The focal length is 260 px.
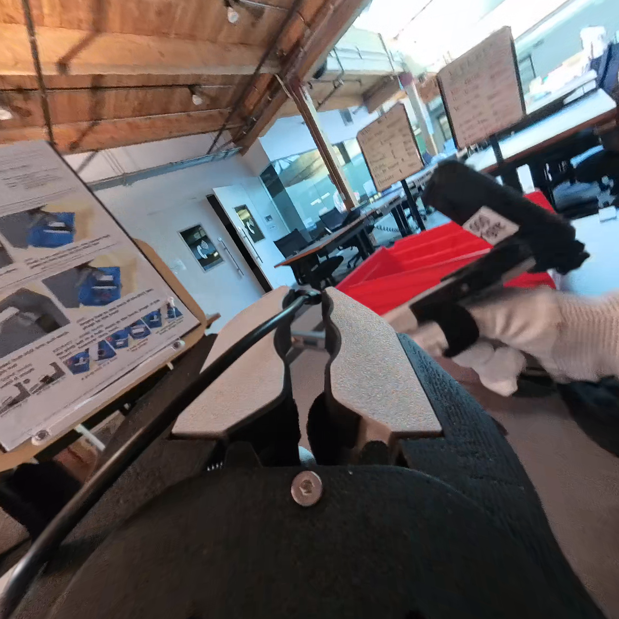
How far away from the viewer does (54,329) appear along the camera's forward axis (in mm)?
384

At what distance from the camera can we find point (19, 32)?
2107mm

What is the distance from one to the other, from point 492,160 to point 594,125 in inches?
14.56

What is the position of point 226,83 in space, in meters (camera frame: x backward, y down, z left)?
(-4.074, -3.548, 1.307)

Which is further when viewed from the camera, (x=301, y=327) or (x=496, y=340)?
(x=301, y=327)

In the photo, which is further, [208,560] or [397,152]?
[397,152]

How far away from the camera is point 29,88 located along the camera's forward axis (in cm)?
261.5

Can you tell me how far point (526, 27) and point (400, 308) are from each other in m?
6.498

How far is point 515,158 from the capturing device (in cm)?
122.8

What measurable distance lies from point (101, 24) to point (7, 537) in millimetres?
4562

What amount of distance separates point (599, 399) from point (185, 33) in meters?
4.551

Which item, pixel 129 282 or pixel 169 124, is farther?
pixel 169 124

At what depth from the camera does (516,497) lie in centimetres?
5.1

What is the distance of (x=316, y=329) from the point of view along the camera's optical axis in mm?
645

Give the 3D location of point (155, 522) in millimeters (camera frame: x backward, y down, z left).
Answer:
(-45, 37, 27)

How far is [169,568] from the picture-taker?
0.132 feet

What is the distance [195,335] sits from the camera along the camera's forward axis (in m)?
0.475
